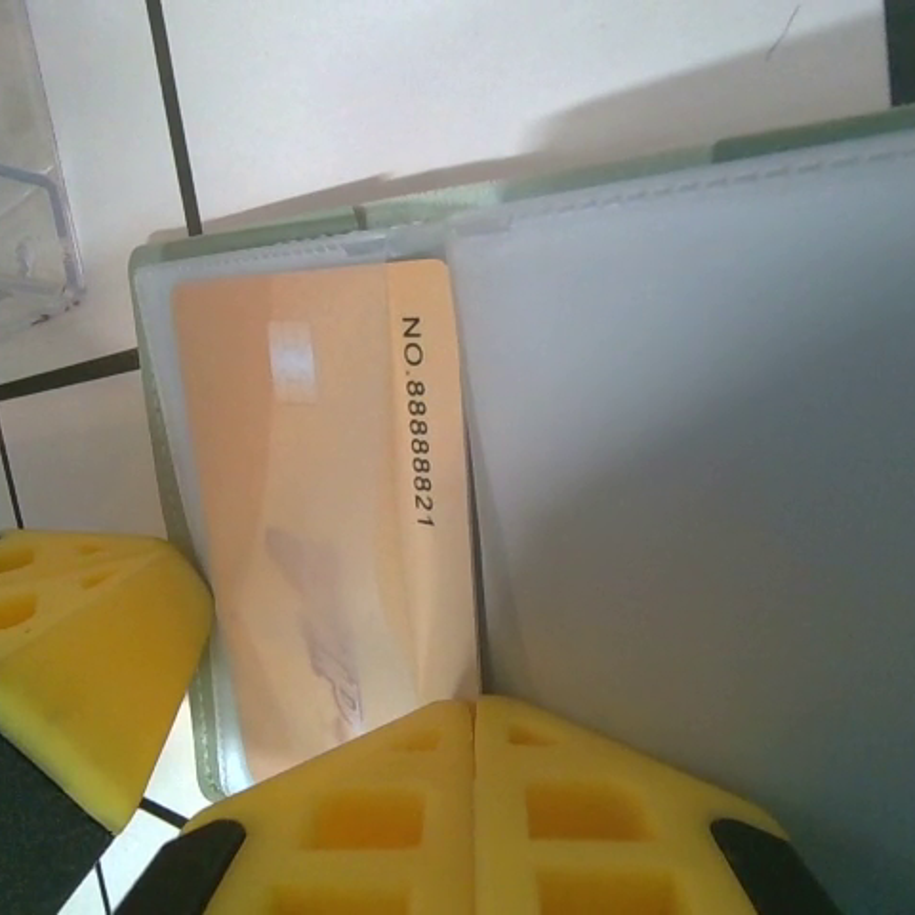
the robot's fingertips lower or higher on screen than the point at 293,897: Higher.
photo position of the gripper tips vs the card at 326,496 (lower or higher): Lower.
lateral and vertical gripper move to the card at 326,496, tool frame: Left 2.0 cm / up 2.3 cm.
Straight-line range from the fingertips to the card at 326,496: 3.8 cm.
